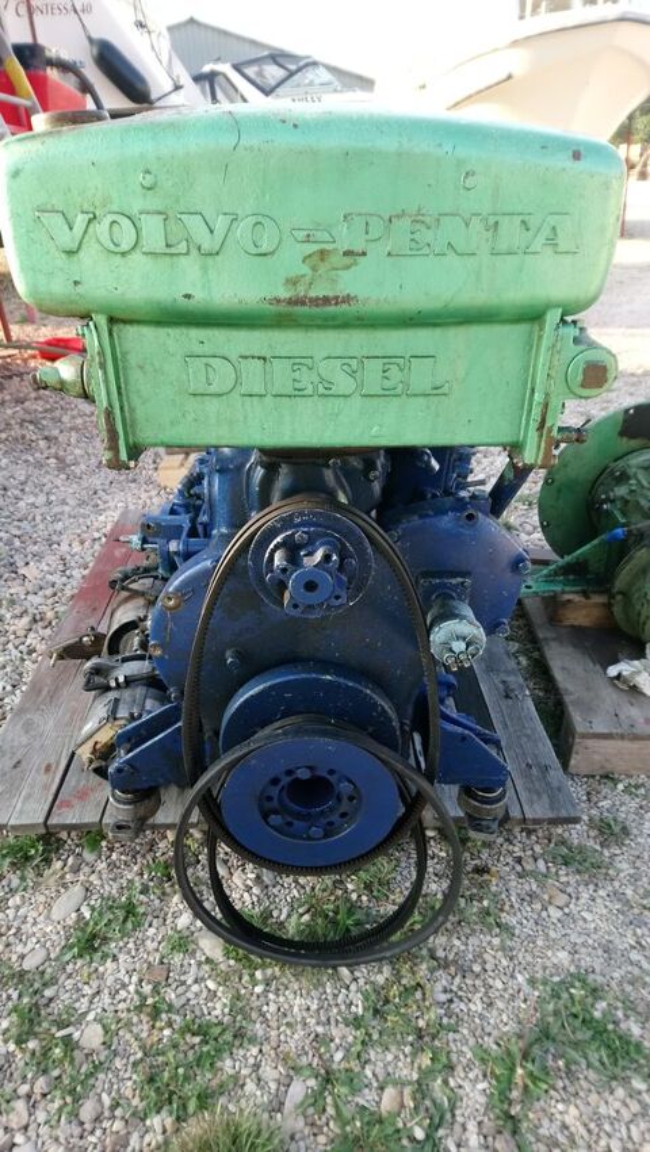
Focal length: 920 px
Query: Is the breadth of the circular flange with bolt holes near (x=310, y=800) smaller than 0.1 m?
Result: No.
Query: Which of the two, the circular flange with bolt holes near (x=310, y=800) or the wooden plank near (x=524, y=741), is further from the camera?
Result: That's the wooden plank.
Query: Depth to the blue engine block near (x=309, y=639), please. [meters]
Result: 1.37 m from the camera.
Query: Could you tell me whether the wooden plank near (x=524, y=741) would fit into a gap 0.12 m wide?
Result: Yes.
